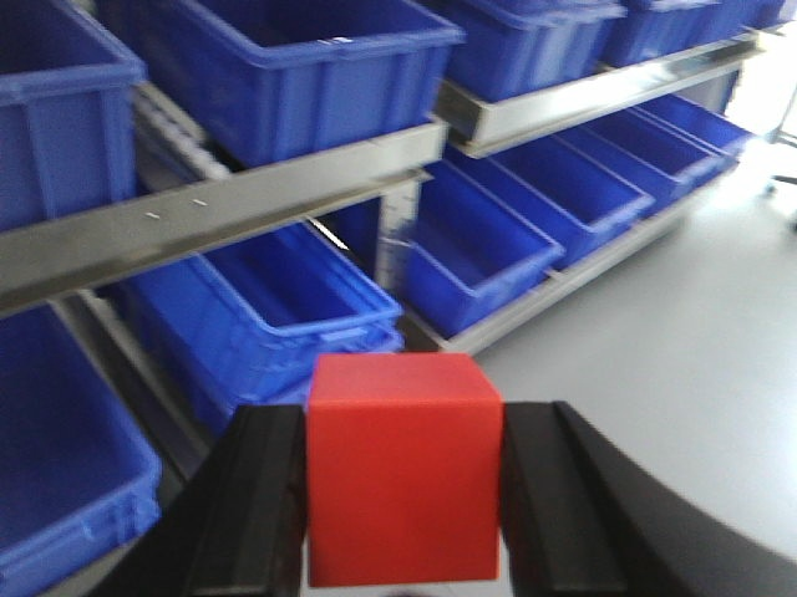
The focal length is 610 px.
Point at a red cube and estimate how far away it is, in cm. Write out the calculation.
Position in the image: (405, 428)
Opposite edges: (308, 471), (498, 468)
Apparent span = √((498 - 308)² + (471 - 468)²) = 190 px
Actual span ≈ 3.4 cm
Distance from the camera = focal length × actual span / apparent span = 610 × 3.4 / 190 = 10.9 cm
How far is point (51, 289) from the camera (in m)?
0.671
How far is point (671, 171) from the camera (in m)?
2.050
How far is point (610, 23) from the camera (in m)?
1.231
